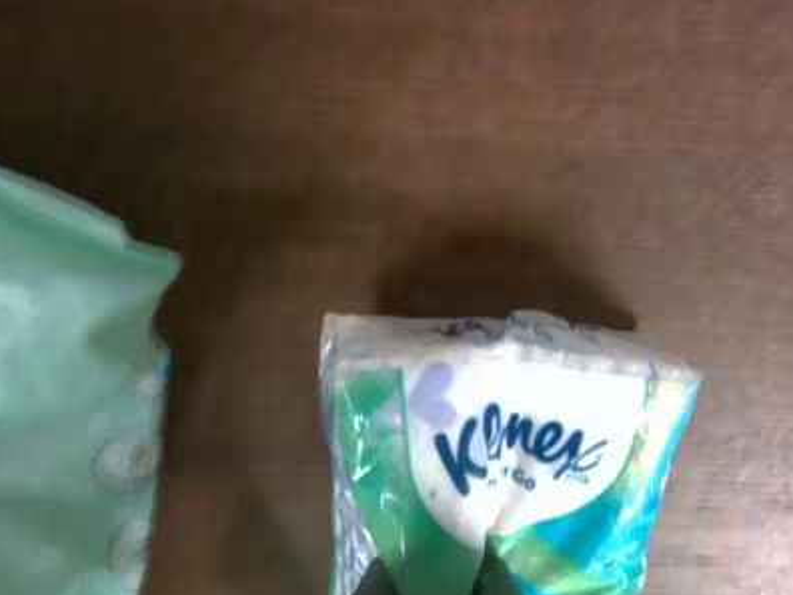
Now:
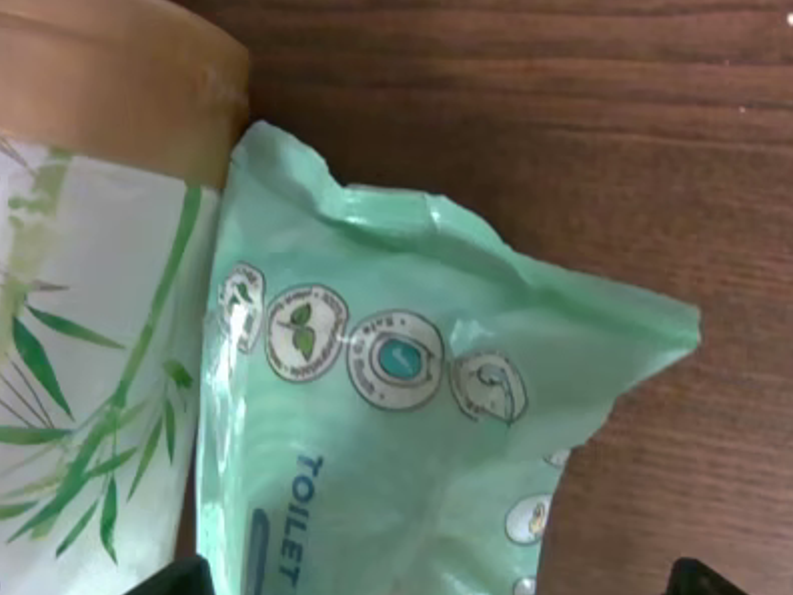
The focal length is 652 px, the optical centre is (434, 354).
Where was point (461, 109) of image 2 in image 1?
out of view
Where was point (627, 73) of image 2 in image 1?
out of view
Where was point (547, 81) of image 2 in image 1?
out of view
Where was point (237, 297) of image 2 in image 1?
out of view
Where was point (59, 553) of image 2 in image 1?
out of view
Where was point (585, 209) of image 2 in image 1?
[116, 35]
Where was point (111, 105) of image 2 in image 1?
out of view
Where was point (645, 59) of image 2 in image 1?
out of view
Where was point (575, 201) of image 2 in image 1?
[101, 25]
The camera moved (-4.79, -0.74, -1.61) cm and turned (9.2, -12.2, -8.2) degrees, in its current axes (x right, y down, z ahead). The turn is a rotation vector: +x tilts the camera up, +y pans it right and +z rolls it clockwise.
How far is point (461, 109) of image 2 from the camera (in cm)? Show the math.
Match in image 1: out of view, so can't triangulate
Estimated depth ~ 12.8 cm
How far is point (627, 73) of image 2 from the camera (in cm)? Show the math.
Match in image 1: out of view, so can't triangulate
Estimated depth ~ 12.1 cm
